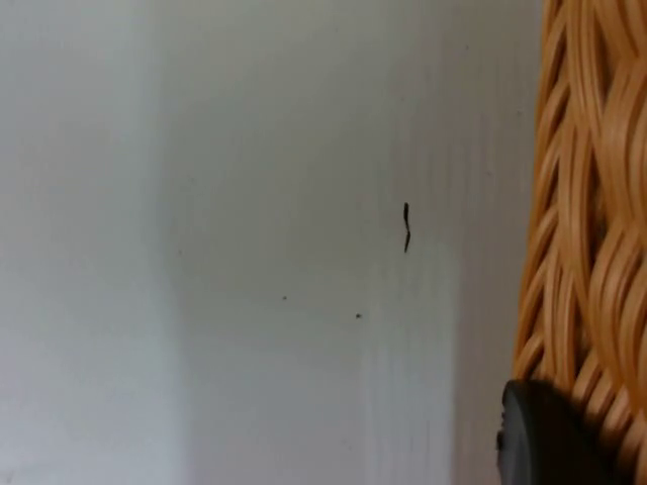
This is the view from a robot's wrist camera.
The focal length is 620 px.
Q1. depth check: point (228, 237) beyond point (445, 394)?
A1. Nope

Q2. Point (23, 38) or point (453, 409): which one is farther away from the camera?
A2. point (453, 409)

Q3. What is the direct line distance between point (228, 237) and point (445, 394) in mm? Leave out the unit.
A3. 76

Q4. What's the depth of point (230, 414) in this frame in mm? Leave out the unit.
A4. 155

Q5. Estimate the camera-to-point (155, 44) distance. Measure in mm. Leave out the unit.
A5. 135

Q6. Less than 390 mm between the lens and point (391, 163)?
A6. Yep

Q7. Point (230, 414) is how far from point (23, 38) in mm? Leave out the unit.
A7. 96

